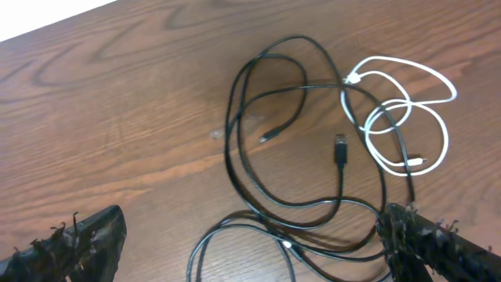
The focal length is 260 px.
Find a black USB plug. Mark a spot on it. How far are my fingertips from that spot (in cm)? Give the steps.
Where the fingertips would meet: pixel (247, 233), depth ≈ 9.5 cm
Black USB plug: pixel (341, 144), depth ≈ 33.8 cm
Forward = object depth - fingertip depth = 33.8 - 9.5 = 24.3 cm
Right of the fingertips ≈ 12.5 cm
Down from the fingertips ≈ -2.9 cm
Straight-line distance = sqrt(forward^2 + right^2 + down^2) = sqrt(24.3^2 + 12.5^2 + (-2.9)^2) = 27.5 cm
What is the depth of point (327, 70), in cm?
37.5
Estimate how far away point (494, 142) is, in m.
0.326
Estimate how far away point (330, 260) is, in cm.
30.6
